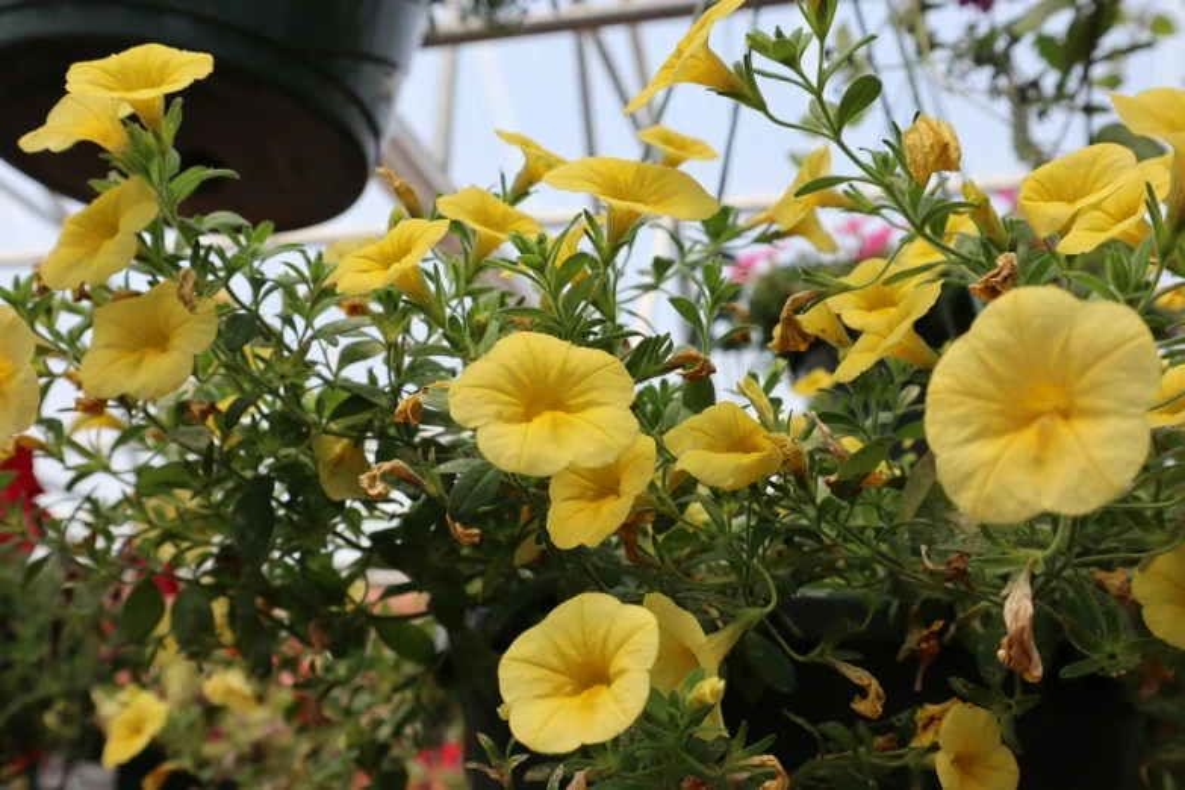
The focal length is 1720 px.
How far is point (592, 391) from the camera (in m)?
0.25
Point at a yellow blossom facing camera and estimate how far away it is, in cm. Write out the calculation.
Position in the image: (1043, 407)
Edges: (955, 501), (1131, 311)
Size in the image = √((1131 - 955)² + (501 - 311)²) = 259 px
True size ≈ 3.2 cm
Distance from the camera = focal length · true size / size in the image = 1720 · 3.2 / 259 = 21.3 cm
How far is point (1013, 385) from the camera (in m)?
0.21
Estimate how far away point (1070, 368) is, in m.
0.21
